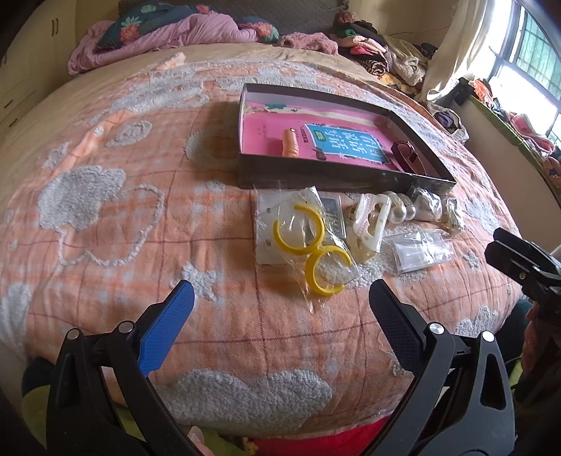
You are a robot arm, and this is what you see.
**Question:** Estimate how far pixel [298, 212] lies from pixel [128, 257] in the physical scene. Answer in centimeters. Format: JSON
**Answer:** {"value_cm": 14.4}

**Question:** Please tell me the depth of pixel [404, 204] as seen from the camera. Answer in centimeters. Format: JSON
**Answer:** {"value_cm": 20.6}

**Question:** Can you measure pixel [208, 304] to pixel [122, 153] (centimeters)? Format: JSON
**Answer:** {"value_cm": 23.0}

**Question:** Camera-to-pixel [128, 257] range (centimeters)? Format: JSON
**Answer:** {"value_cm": 14.4}

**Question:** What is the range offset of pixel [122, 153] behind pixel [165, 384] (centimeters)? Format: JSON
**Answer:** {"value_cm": 11.7}

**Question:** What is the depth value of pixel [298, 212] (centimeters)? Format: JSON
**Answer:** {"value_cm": 16.0}

